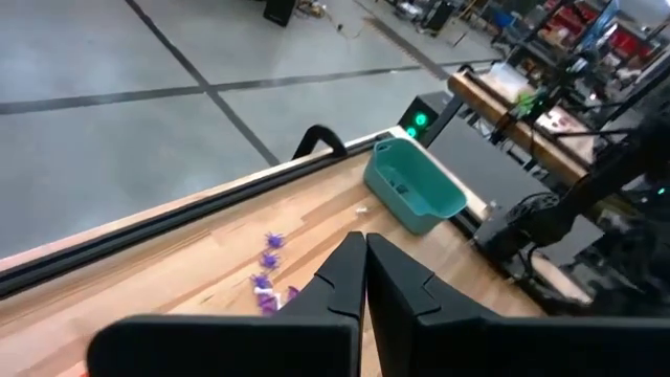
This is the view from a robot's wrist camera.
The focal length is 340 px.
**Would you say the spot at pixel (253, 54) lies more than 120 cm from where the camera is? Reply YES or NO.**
YES

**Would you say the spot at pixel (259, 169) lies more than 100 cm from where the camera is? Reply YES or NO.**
YES

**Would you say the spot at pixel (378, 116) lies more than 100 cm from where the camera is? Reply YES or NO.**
YES

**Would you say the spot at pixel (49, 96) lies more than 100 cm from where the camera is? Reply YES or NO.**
YES

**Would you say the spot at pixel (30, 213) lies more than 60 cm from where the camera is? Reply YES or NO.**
YES

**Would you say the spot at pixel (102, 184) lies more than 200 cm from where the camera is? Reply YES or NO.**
NO

